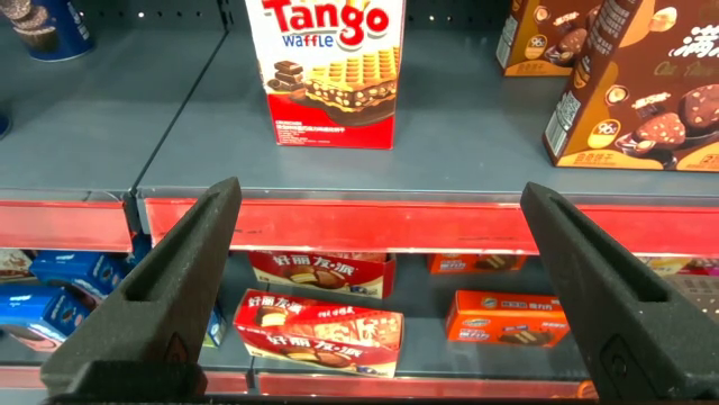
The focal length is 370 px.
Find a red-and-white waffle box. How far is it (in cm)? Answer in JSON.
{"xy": [348, 273], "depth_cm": 65.2}
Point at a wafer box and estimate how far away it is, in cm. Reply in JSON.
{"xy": [492, 316], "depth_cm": 59.2}
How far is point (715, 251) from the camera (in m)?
0.294
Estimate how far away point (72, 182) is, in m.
0.295
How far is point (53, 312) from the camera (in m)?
0.532
